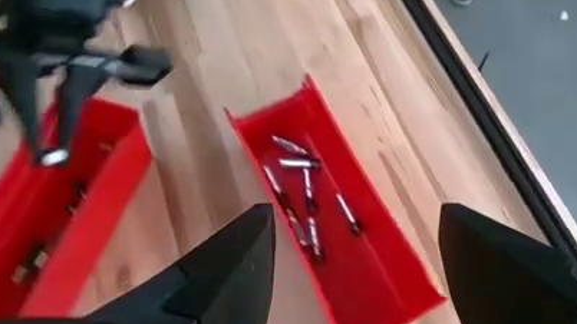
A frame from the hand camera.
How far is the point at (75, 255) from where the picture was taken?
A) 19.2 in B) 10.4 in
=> A)
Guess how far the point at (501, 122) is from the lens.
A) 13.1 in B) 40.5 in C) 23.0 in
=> C)
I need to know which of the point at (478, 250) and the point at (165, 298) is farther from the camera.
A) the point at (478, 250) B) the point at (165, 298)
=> A)
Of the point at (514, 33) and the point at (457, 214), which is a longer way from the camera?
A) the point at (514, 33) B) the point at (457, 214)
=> A)
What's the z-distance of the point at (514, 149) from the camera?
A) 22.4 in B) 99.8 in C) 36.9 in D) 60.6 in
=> A)
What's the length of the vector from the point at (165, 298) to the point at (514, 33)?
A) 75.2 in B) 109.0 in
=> A)
